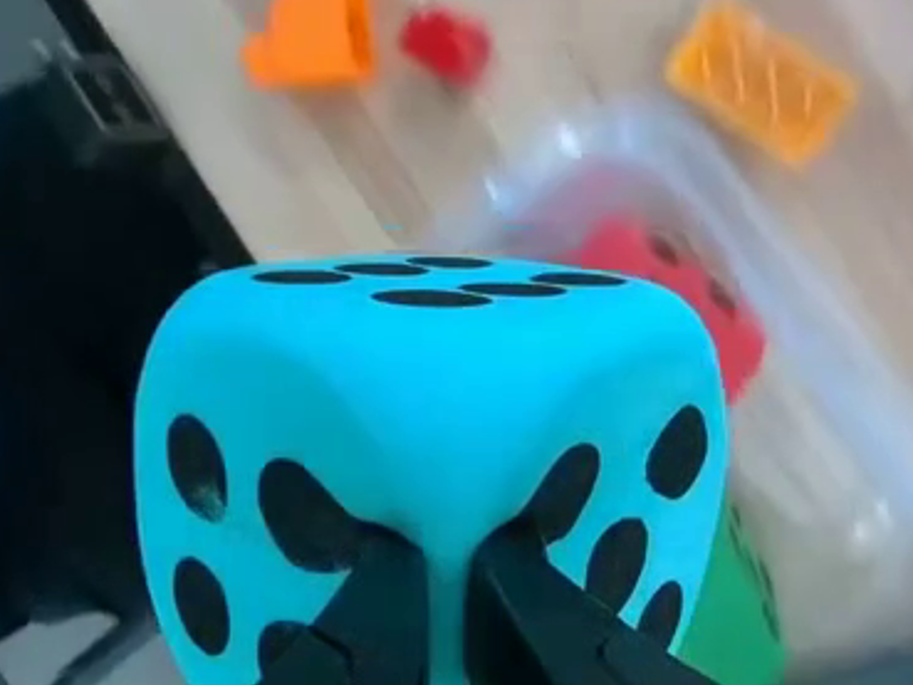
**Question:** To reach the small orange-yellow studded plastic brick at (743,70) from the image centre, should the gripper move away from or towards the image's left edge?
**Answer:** away from

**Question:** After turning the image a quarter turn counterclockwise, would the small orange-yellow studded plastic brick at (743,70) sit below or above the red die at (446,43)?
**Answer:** above

